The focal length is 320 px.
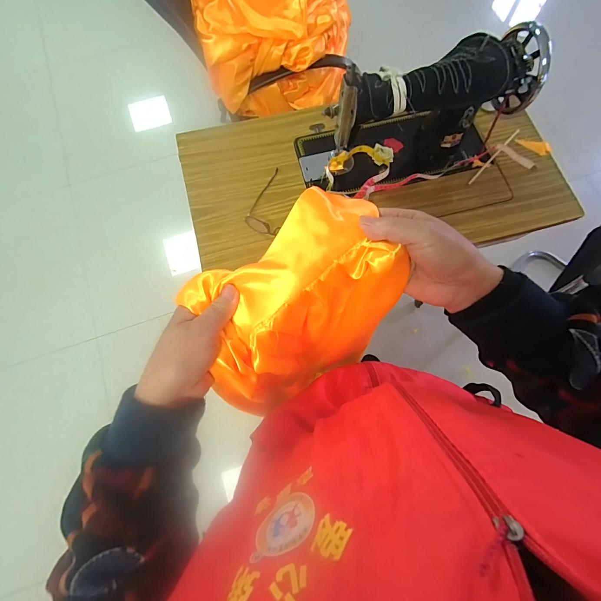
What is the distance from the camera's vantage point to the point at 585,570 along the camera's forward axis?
4.25 inches

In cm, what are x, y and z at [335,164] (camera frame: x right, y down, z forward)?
(7.5, -29.4, 69.2)

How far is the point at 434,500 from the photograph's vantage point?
153mm

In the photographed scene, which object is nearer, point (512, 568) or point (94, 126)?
point (512, 568)

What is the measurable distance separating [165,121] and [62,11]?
3.088 ft

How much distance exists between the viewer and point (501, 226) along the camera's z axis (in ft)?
2.15

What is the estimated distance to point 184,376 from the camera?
0.25 metres

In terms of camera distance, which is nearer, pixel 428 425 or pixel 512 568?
pixel 512 568

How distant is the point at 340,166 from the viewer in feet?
2.25

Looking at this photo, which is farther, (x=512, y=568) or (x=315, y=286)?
(x=315, y=286)

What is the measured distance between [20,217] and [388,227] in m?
1.85

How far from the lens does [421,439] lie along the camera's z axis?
0.636ft

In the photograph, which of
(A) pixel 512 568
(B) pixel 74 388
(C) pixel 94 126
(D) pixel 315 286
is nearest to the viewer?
(A) pixel 512 568

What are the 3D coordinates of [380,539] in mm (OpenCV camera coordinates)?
(38, 112, 151)

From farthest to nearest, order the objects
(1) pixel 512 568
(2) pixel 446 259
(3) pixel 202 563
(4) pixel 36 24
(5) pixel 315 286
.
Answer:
1. (4) pixel 36 24
2. (5) pixel 315 286
3. (2) pixel 446 259
4. (3) pixel 202 563
5. (1) pixel 512 568

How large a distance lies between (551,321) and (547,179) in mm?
606

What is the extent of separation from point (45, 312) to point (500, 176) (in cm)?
163.7

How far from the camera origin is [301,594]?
146 millimetres

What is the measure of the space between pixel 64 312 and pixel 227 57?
1134 millimetres

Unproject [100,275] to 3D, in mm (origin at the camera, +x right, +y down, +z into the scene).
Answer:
(-851, -108, 1365)

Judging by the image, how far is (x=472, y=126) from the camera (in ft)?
2.47

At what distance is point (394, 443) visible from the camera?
0.663 ft

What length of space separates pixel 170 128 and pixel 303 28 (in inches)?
42.87
